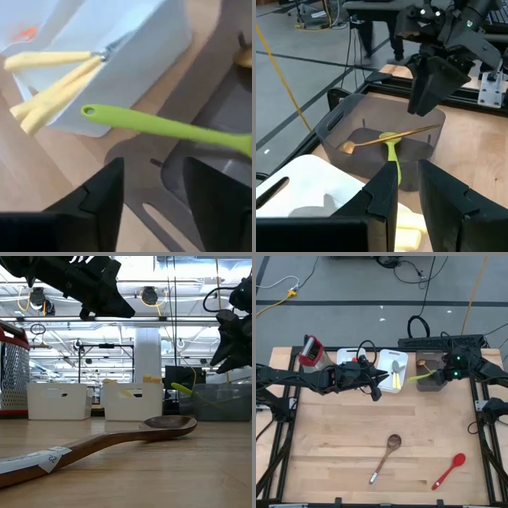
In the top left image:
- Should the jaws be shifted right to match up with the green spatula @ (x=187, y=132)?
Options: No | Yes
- Yes
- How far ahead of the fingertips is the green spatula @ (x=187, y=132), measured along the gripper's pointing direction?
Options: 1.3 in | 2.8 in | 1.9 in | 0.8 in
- 2.8 in
